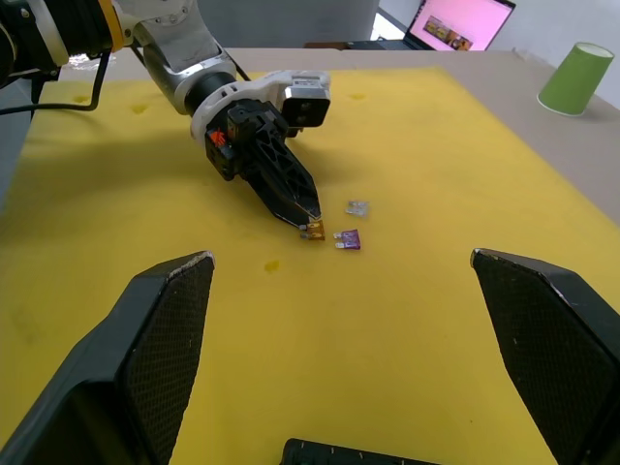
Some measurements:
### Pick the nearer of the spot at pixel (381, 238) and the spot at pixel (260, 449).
The spot at pixel (260, 449).

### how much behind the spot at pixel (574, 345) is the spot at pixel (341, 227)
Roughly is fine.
24 cm.

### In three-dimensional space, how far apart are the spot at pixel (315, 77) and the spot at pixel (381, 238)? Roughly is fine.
14 cm.

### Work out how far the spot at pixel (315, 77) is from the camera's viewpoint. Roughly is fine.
30 cm.

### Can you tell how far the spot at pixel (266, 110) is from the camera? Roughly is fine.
28 cm.

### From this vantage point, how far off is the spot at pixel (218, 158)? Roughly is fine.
28 cm.

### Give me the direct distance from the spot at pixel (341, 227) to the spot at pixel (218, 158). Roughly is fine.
11 cm.

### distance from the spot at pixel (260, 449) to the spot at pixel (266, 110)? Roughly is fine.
22 cm.

